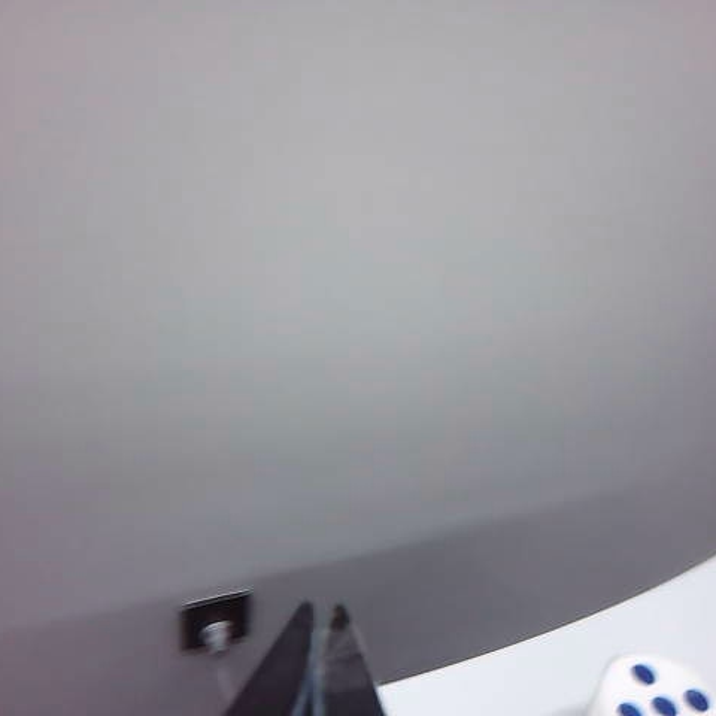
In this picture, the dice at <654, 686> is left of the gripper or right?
right

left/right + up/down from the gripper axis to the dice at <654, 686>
right: 18.0 cm, down: 31.8 cm

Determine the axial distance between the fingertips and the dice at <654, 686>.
21.9 cm

